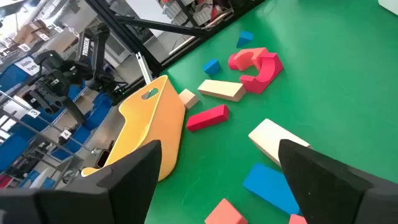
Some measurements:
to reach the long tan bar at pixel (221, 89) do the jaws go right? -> Yes.
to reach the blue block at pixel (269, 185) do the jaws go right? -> Yes.
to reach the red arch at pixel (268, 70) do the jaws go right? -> Yes.
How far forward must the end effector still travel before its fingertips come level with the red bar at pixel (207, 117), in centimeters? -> 20.5
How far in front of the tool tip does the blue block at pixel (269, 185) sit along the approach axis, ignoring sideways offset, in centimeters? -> 5.7
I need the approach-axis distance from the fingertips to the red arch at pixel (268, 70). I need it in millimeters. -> 207
